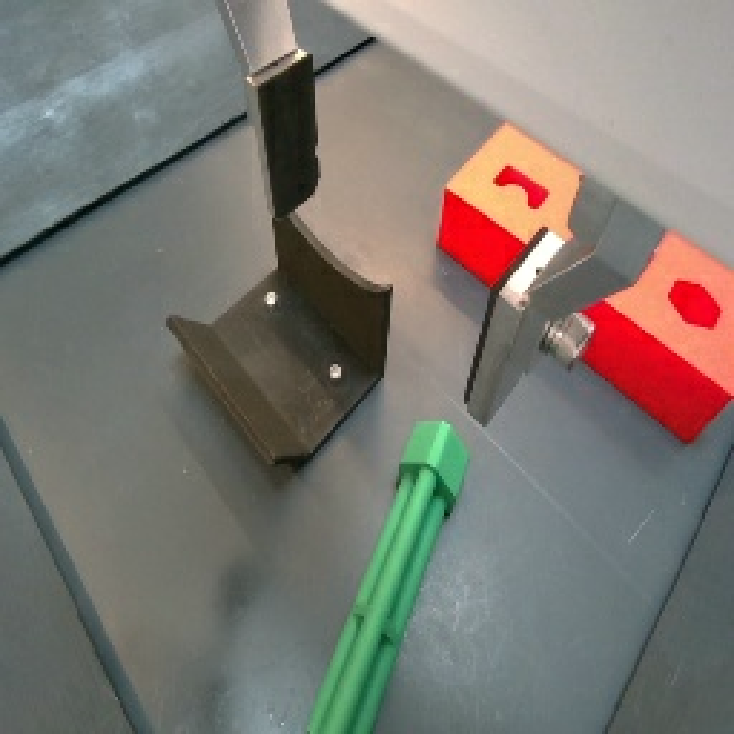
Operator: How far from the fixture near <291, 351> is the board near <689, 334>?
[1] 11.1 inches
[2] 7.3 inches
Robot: [1] 11.1 inches
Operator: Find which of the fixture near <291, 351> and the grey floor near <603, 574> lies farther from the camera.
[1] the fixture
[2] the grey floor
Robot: [1] the fixture
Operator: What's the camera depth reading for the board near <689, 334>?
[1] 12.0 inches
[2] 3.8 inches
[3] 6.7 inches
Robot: [1] 12.0 inches
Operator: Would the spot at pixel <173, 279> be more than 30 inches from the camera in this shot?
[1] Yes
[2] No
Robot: [2] No
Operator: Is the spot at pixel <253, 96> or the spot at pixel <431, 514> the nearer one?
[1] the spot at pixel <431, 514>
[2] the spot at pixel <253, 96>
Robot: [2] the spot at pixel <253, 96>
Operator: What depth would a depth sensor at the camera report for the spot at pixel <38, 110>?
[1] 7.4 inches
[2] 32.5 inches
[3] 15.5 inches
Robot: [3] 15.5 inches
